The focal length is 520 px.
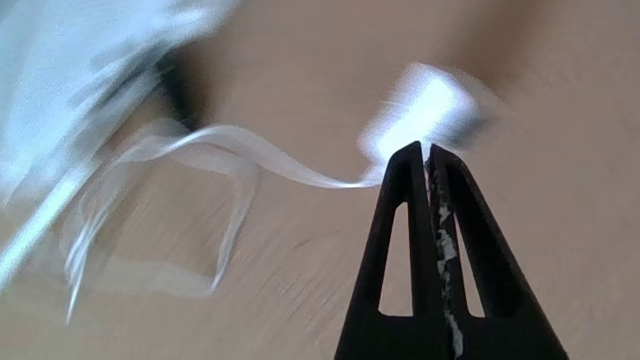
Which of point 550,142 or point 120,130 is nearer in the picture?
point 550,142

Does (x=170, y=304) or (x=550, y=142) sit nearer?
(x=550, y=142)

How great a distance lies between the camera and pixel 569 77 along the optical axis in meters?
0.27

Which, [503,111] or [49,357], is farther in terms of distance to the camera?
[49,357]

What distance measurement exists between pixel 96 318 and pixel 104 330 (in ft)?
0.04

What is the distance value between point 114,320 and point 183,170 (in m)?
0.12

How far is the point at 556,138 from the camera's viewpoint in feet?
0.88

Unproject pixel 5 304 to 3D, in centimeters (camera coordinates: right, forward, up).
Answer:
(-25.1, 44.2, -10.0)

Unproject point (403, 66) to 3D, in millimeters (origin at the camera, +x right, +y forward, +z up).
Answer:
(52, 313, 70)

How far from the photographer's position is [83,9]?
39.3cm

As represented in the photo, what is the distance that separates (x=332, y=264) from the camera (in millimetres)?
321

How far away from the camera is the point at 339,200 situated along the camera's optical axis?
12.68 inches

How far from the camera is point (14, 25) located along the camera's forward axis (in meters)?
0.42

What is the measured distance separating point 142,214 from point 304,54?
16.7 cm

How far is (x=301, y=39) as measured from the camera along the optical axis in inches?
13.67

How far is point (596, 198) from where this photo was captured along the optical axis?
0.26 meters

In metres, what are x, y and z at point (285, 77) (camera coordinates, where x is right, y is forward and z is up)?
(-0.022, 0.349, 0.069)

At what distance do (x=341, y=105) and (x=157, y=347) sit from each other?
0.21 metres

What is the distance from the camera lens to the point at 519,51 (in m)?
0.28

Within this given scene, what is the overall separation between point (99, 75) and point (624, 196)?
35.2 cm
